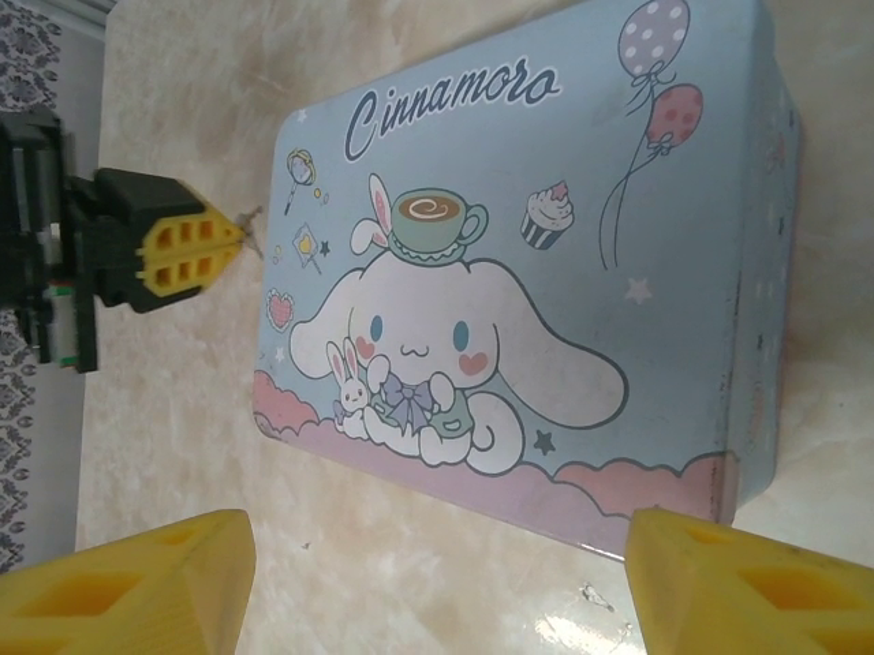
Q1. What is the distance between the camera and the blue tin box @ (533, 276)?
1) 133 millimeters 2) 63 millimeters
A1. 1

